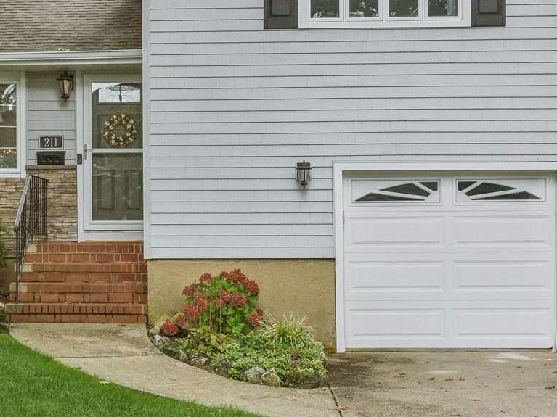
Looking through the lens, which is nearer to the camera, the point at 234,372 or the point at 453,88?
the point at 234,372

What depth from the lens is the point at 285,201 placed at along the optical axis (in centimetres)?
845

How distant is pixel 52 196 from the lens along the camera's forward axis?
32.5ft

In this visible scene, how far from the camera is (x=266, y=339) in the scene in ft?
24.6

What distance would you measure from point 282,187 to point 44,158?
3318 mm

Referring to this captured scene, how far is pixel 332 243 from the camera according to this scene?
849 centimetres

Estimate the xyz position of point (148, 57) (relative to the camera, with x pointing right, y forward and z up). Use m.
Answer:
(-1.36, 8.34, 1.58)

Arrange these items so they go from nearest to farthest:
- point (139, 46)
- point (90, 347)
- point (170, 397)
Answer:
point (170, 397) < point (90, 347) < point (139, 46)

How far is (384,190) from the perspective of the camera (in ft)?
28.2

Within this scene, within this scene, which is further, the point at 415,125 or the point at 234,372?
the point at 415,125

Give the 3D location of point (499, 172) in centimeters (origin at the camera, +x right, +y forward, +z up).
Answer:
(227, 859, 38)

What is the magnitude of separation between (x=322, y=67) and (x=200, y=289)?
261cm

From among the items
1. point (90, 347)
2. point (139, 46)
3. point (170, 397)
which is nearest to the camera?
point (170, 397)

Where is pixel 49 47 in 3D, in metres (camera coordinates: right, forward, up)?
(-2.85, 9.78, 2.00)

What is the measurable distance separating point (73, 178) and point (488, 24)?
5164 mm

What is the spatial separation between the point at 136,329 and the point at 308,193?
7.36ft

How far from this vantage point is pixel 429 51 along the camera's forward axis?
842 cm

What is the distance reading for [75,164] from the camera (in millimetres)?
9936

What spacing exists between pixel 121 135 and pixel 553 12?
16.7 feet

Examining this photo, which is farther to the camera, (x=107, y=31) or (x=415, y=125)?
(x=107, y=31)

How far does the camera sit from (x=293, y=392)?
6461 mm

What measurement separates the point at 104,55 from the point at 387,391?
5236 millimetres

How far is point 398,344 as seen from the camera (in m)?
8.64
